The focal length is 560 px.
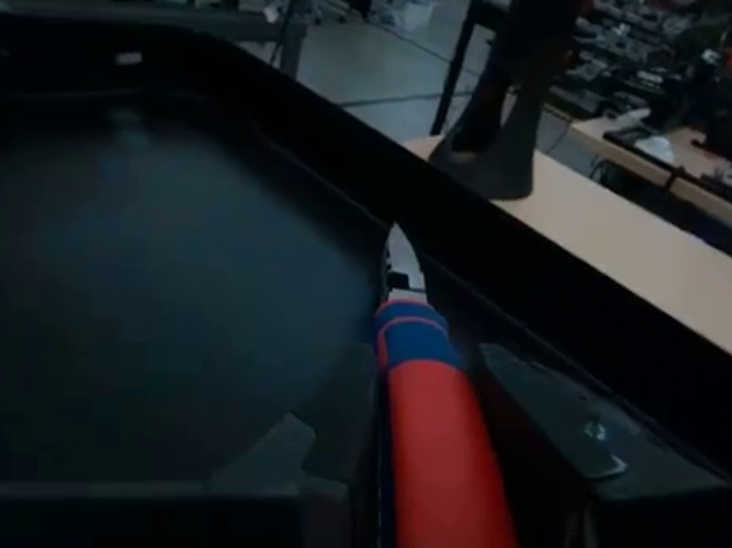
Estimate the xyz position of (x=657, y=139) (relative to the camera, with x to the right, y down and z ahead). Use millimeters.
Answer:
(1092, -504, 2063)

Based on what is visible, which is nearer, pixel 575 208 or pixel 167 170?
pixel 167 170

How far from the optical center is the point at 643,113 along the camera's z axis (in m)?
2.21

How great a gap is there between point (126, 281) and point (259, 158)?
11.9 cm

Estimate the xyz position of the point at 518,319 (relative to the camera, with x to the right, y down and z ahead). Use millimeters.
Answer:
(63, 19, 231)

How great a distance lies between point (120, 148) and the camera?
0.26 m

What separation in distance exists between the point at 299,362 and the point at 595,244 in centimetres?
115.3

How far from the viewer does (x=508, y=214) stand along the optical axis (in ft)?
0.75

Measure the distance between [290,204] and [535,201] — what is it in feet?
3.74

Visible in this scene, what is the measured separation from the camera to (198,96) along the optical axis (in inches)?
12.71

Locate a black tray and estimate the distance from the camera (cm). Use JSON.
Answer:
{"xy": [76, 302], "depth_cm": 18.3}

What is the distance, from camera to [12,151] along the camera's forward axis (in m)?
0.24

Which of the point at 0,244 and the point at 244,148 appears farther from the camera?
the point at 244,148

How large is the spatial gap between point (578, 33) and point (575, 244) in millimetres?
430

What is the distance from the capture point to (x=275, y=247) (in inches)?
9.30

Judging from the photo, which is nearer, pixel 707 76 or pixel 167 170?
pixel 167 170

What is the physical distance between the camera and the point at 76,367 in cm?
16.3

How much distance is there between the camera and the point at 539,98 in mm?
1185
